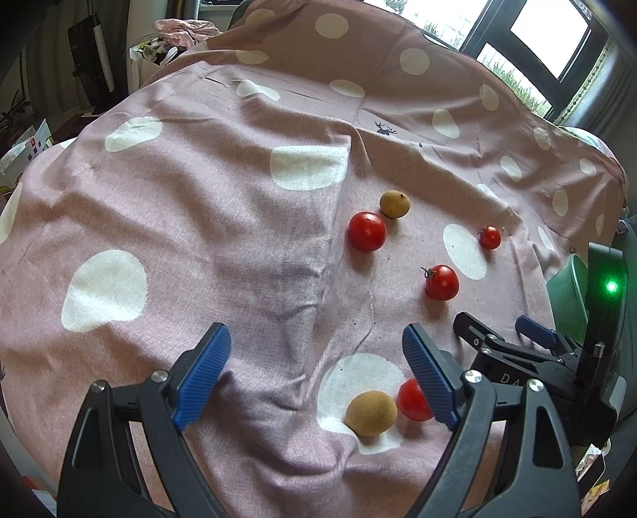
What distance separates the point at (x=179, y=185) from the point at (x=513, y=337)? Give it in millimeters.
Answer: 337 mm
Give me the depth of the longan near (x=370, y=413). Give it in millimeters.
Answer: 105 mm
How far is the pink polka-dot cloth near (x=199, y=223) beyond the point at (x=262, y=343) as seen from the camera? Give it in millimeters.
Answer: 43 mm
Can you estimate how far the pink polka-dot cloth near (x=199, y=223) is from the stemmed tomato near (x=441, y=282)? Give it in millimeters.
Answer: 179 mm
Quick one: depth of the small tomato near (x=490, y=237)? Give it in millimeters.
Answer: 231 mm
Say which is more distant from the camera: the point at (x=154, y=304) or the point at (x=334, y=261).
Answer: the point at (x=334, y=261)
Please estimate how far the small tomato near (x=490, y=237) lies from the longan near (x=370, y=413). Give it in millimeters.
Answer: 237 mm
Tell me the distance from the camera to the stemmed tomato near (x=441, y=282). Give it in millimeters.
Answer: 166 mm
